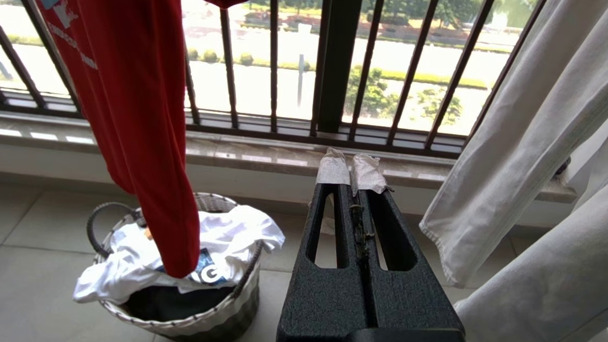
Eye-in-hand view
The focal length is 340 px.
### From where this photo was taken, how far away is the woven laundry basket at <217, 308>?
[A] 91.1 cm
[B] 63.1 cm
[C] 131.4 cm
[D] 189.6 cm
B

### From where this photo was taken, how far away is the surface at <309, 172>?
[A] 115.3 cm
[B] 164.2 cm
A

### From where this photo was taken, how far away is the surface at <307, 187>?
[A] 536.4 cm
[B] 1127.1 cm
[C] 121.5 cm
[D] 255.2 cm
C

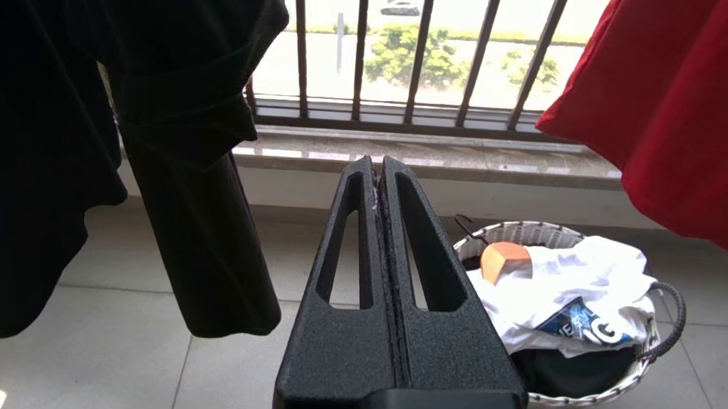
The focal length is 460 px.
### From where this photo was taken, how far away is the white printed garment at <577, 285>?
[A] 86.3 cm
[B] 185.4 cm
A

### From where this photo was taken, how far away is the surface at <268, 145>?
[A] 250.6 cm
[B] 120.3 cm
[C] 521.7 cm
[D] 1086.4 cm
B

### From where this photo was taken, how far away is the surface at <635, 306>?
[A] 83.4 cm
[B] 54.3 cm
A

